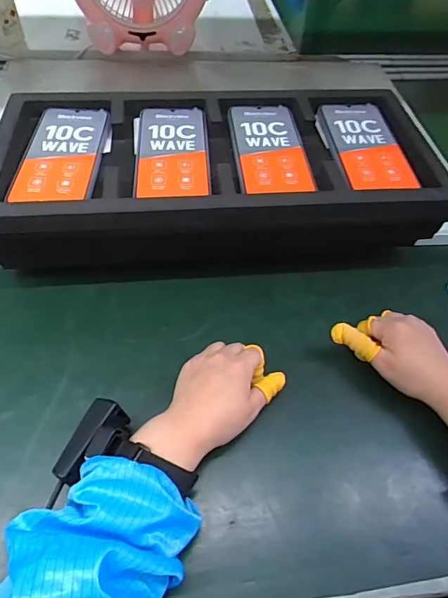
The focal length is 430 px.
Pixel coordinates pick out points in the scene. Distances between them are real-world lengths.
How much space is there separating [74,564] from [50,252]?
12.40 inches

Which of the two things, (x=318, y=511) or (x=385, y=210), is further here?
(x=385, y=210)

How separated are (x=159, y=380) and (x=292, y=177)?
0.25 metres

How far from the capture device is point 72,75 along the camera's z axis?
74.6 cm

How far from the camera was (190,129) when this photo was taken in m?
0.50

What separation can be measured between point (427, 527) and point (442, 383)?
0.12 m

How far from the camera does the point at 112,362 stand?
440mm

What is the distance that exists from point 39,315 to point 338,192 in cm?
33.9

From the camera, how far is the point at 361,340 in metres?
0.42

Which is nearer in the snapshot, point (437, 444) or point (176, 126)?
point (437, 444)

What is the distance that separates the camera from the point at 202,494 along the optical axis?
381 mm

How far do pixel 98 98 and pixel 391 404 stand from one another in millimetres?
479

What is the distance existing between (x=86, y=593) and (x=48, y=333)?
26.5 centimetres

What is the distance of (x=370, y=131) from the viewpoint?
1.660ft

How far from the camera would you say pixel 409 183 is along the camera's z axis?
44.7 cm

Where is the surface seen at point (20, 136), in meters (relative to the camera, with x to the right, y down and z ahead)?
(-0.226, -0.180, 0.466)

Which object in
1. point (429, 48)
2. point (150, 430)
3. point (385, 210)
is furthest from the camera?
point (429, 48)

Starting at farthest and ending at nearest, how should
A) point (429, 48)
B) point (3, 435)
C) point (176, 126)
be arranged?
point (429, 48) → point (176, 126) → point (3, 435)

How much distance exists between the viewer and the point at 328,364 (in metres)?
0.45

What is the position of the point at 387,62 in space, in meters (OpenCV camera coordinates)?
(0.318, -0.461, 0.830)

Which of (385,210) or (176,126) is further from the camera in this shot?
(176,126)

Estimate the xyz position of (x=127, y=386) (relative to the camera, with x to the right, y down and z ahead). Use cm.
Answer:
(-9.6, 8.6, 42.8)

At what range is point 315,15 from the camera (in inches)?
46.21
